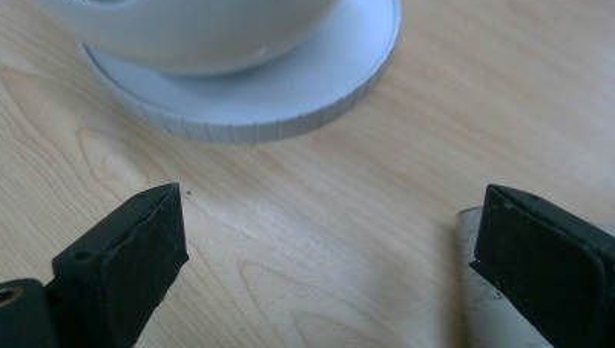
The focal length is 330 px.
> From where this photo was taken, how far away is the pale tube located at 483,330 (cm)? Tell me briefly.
About 11.3 cm from the camera.
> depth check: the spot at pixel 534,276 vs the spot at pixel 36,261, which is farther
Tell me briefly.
The more distant is the spot at pixel 36,261.
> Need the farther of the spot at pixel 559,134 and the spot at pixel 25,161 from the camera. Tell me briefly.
The spot at pixel 559,134, it's more distant.
